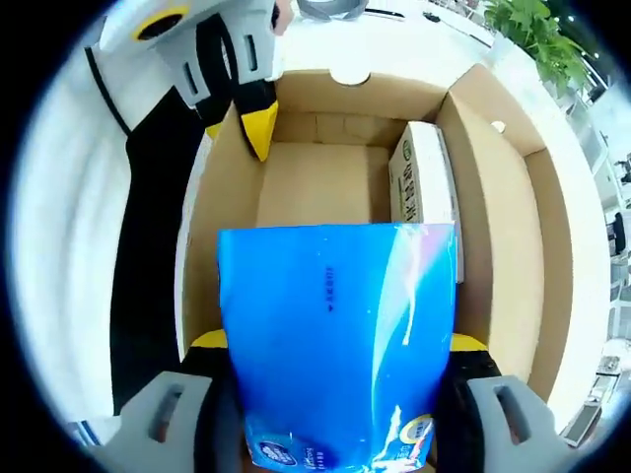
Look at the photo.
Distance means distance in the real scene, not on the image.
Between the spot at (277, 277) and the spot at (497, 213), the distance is 12 centimetres.
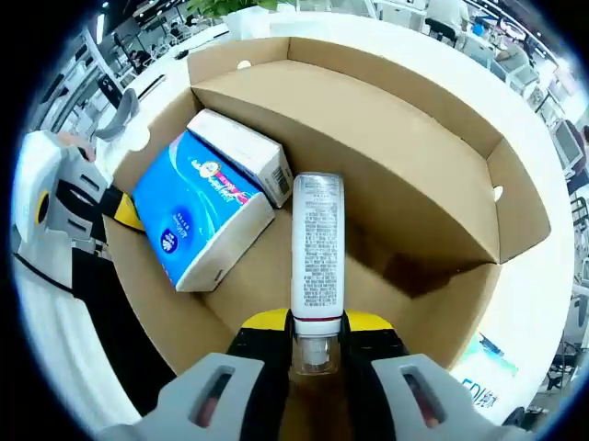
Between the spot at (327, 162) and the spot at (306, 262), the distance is 6 centimetres.
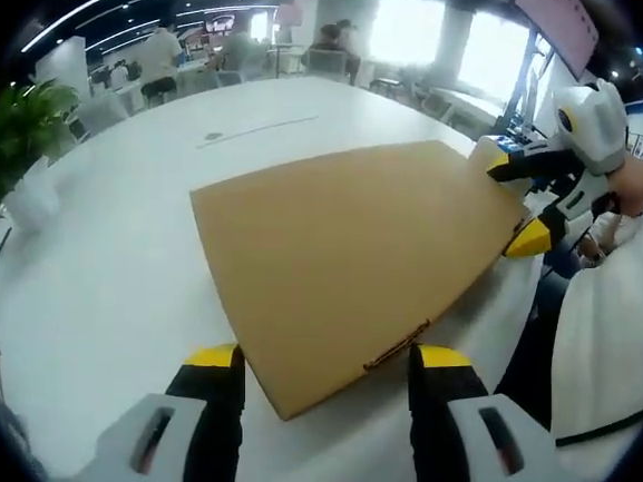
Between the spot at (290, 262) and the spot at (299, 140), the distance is 36 centimetres.
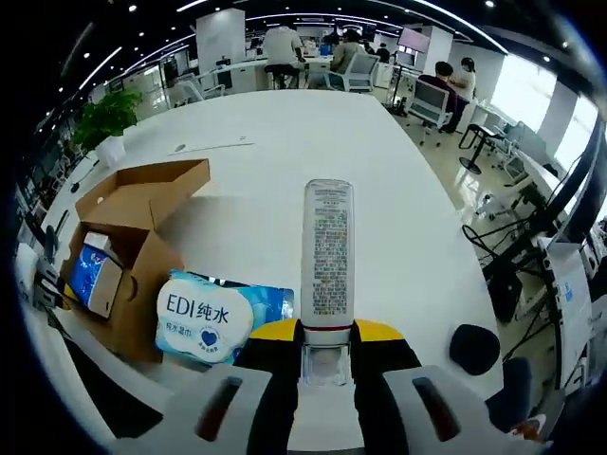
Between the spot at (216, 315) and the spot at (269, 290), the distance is 6 centimetres.
